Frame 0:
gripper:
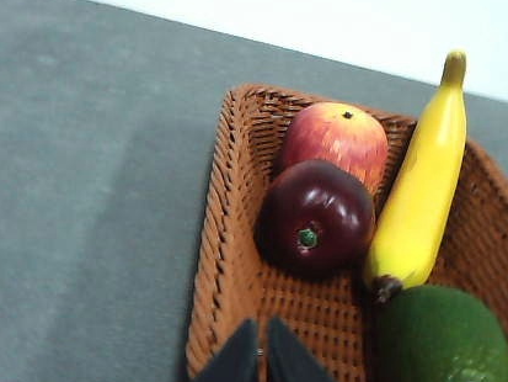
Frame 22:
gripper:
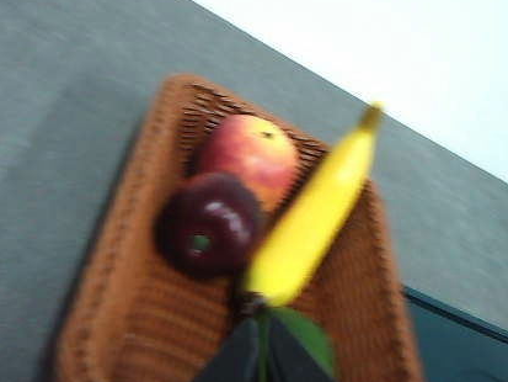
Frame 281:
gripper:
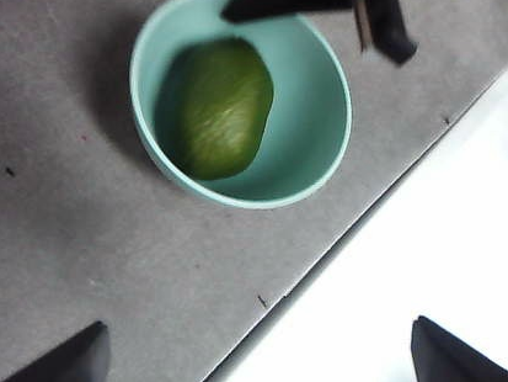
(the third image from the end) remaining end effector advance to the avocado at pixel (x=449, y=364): 82 millimeters
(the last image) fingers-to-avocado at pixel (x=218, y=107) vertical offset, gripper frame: 13 millimeters up
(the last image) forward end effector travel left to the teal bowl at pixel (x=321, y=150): 209 millimeters
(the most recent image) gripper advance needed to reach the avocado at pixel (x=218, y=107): 190 millimeters
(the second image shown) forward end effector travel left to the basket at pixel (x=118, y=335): 134 millimeters
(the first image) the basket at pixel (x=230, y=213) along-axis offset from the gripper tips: 134 millimeters
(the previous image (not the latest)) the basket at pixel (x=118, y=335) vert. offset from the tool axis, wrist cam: 91 millimeters down
